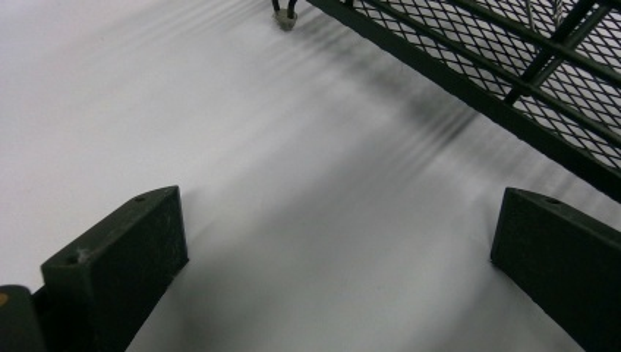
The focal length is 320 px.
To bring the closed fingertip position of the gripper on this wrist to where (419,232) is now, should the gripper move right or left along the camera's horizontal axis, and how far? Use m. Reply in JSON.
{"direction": "right", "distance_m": 0.039}

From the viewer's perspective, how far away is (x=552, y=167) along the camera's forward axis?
16.3cm

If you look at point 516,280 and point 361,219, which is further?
point 361,219

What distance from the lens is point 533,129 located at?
0.443 ft

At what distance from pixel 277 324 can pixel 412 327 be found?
5.3 cm

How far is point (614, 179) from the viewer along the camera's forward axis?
0.410 feet

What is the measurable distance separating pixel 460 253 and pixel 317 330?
7.1 centimetres

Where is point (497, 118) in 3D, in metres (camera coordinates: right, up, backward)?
(0.084, 0.026, -0.143)

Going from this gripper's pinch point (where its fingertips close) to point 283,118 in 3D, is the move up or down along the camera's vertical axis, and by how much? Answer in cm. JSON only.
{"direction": "up", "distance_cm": 3.8}

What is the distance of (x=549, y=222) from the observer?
85mm

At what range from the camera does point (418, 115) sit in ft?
0.564

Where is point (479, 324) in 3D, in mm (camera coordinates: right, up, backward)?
(68, -60, -127)

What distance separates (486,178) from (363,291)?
0.279ft

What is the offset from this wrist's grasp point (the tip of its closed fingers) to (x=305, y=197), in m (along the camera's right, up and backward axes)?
(-0.012, -0.002, -0.034)

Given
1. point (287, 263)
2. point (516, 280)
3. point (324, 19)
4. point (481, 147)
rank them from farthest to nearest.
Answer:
point (324, 19), point (481, 147), point (287, 263), point (516, 280)

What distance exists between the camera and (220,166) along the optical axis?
15.1 centimetres

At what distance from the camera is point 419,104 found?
175 millimetres

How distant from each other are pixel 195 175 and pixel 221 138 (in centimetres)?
2.3

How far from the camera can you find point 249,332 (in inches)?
4.79

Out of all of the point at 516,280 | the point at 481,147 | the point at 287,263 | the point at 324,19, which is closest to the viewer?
the point at 516,280

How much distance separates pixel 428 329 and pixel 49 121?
199 millimetres

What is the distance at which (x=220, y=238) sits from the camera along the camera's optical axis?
5.38 inches

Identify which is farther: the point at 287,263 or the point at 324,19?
the point at 324,19

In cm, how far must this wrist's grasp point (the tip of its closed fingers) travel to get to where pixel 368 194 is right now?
4.0

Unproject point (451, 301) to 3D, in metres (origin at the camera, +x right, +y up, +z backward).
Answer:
(0.058, -0.052, -0.131)

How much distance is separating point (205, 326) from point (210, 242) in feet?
0.107
